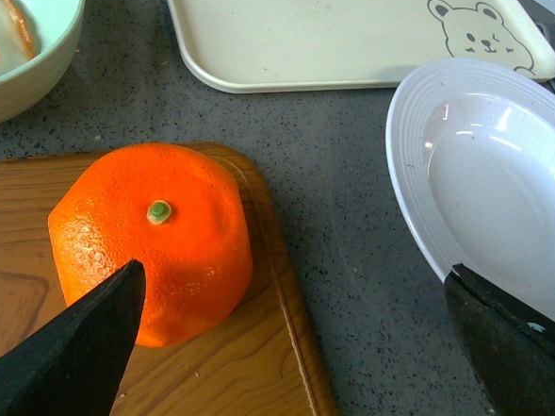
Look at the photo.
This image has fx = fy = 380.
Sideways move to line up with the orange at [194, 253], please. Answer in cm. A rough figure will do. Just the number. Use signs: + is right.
-3

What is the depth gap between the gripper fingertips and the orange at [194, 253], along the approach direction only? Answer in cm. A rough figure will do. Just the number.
2

